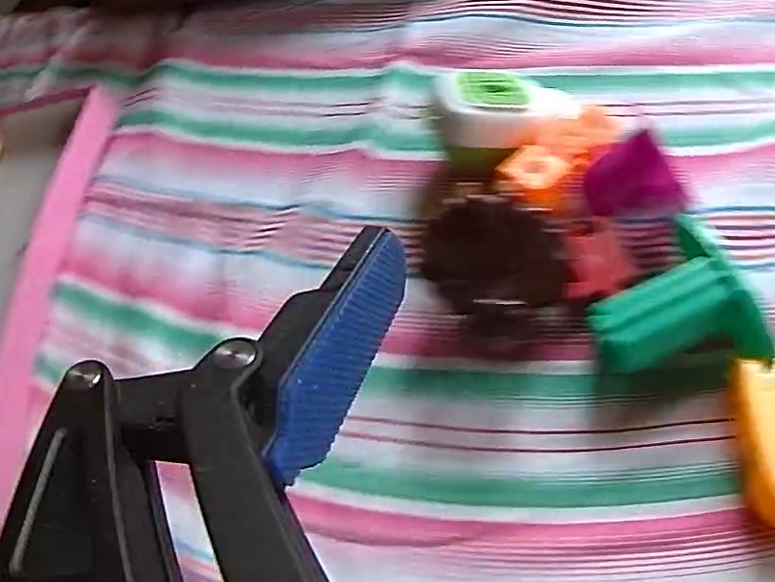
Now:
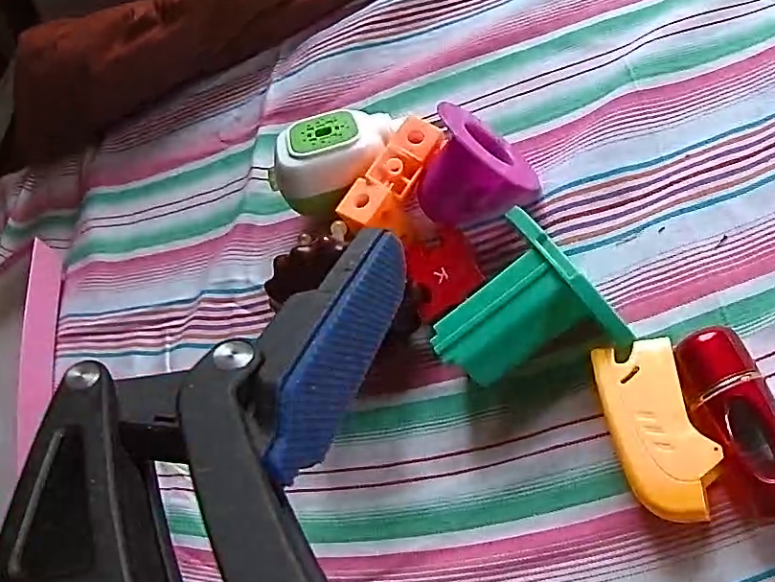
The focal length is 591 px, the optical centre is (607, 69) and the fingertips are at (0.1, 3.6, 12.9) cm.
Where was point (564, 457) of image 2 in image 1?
[682, 452]
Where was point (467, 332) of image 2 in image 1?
[637, 316]
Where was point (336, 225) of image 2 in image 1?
[502, 184]
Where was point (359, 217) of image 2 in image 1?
[528, 182]
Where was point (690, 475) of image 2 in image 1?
out of view
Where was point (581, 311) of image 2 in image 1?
[742, 320]
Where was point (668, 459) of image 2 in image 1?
out of view
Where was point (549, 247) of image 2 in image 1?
[721, 258]
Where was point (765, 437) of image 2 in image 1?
out of view
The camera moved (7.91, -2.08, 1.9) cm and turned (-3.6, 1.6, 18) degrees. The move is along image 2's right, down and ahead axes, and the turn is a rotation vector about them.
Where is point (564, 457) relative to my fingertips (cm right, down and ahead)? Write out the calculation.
Same point in image 1: (682, 452)
Lens distortion: too large to triangulate
Depth ≈ 17.7 cm
Right of the camera ≈ -1.5 cm
Down from the camera ≈ 13.8 cm
Offset = (right, down, depth) − fingertips = (-1.5, 13.8, 17.7) − (0.1, 3.6, 12.9) = (-1.6, 10.2, 4.8) cm
Would closing now pinch that exact spot? no
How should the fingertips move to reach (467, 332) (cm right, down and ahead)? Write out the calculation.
Same point in image 1: (637, 316)
Lens distortion: too large to triangulate
Depth ≈ 18.8 cm
Right of the camera ≈ -4.9 cm
Down from the camera ≈ 9.2 cm
Offset = (right, down, depth) − fingertips = (-4.9, 9.2, 18.8) − (0.1, 3.6, 12.9) = (-5.0, 5.6, 5.9) cm
Would closing now pinch that exact spot? no
